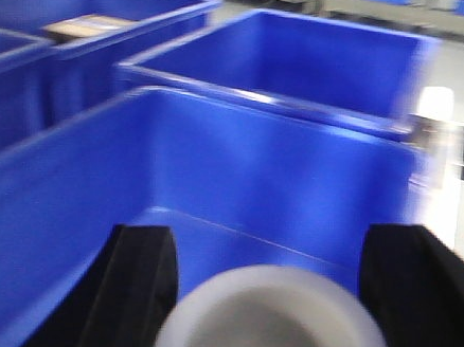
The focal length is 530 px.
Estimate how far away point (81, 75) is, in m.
0.725
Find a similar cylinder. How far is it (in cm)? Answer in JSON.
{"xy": [268, 332], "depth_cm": 11.0}
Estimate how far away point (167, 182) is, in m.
0.634
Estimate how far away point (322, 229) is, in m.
0.586
